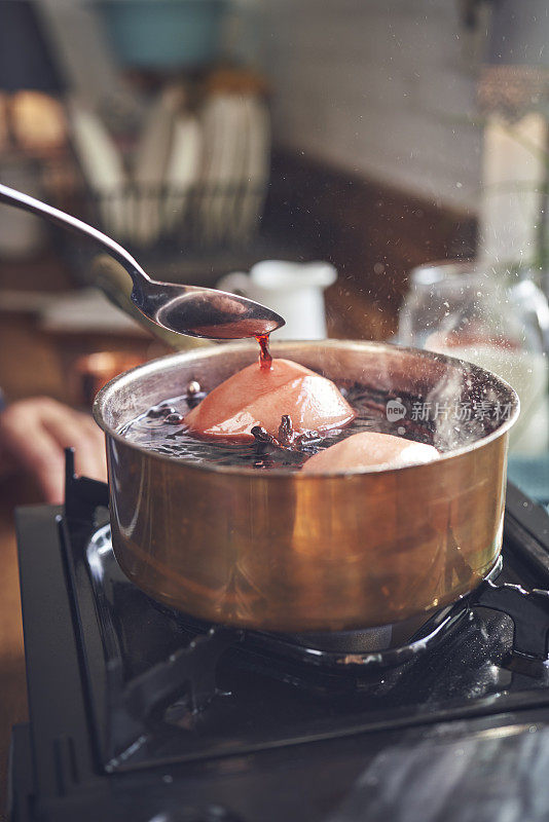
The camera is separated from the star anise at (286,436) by 54.2 centimetres.
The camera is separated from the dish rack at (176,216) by 160.8 centimetres.
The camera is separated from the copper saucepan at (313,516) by 46.5 centimetres.
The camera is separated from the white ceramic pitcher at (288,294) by 95.6 centimetres.
